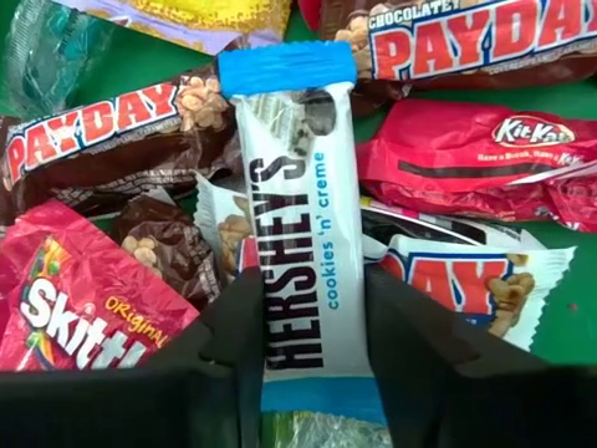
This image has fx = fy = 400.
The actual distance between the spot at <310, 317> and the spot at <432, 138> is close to 5.6 centimeters.
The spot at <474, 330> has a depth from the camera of 7.2 centimeters.
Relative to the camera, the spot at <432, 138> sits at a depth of 10.8 centimeters.
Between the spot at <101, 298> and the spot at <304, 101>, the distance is 7.3 centimeters.
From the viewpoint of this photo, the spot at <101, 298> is 10.4 centimeters away.
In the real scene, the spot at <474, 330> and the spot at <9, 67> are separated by 15.5 centimeters, point to point.
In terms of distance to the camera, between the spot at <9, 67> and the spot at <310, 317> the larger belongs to the spot at <9, 67>.
